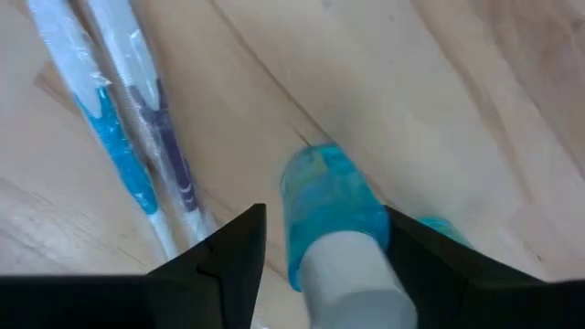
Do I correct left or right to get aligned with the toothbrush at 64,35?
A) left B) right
A) left
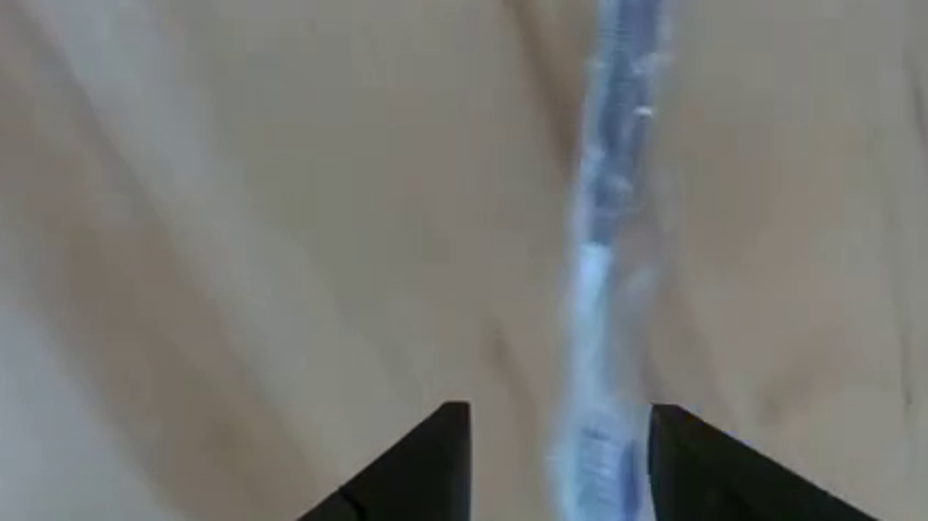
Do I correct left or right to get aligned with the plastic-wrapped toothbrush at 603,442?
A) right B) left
A) right
